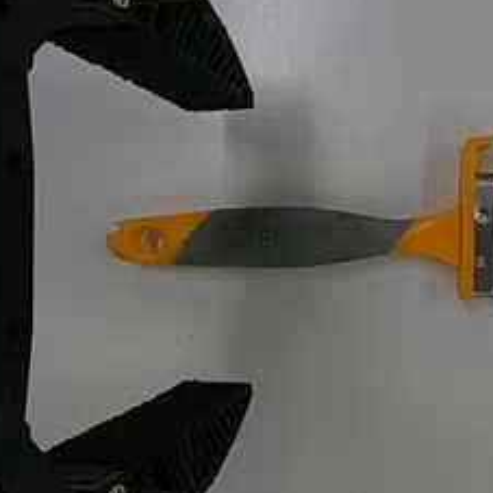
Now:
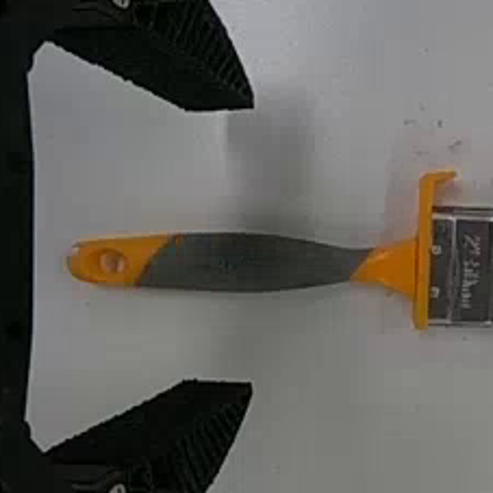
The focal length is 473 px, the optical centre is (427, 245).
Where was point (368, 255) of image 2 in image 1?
moved
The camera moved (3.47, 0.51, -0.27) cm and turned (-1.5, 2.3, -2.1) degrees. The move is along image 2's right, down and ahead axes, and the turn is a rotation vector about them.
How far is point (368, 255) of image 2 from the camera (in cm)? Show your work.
Same point in image 1: it moved, so can't triangulate
Depth by eye ≈ 19.2 cm
